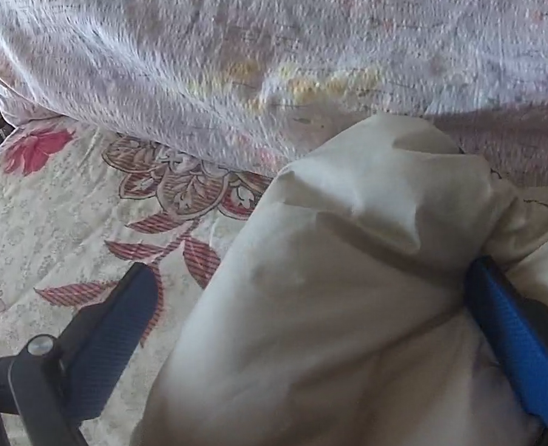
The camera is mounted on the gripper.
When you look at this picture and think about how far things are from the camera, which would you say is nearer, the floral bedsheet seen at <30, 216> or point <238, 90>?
point <238, 90>

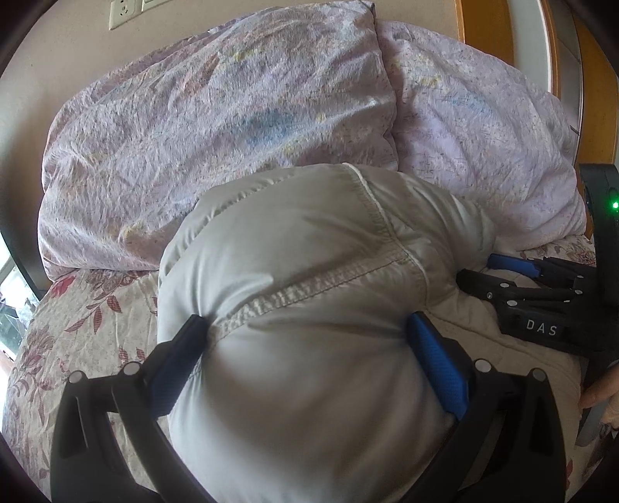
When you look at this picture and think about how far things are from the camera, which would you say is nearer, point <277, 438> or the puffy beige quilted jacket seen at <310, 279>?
point <277, 438>

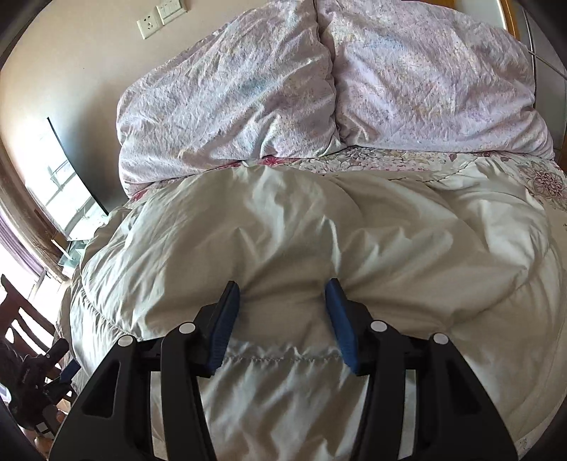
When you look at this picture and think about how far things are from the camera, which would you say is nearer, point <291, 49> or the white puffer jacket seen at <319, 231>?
white puffer jacket seen at <319, 231>

